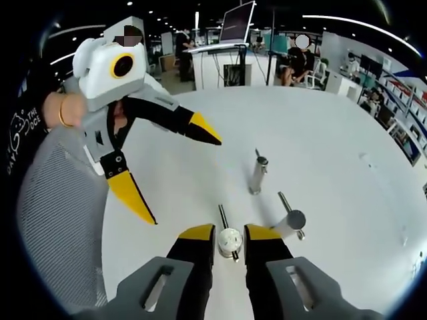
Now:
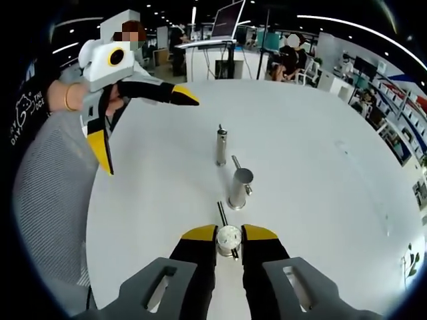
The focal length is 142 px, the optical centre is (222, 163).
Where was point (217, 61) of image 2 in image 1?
[225, 66]
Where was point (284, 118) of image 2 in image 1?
[309, 131]
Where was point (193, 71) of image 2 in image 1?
[203, 78]
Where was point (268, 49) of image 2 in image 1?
[276, 52]
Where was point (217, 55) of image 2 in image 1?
[226, 60]
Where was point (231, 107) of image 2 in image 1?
[253, 119]
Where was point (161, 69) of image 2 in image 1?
[167, 75]
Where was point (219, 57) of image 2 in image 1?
[229, 62]
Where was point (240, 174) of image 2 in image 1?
[290, 219]
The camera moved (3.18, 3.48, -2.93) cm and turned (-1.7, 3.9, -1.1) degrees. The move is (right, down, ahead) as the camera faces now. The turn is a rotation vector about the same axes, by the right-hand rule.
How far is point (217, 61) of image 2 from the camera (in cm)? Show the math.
Same point in image 1: (225, 66)
Lens distortion: too large to triangulate
Depth by eye ~ 165.5 cm
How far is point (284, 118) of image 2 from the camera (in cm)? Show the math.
Same point in image 1: (309, 131)
Lens distortion: too large to triangulate
Depth by eye ~ 33.6 cm
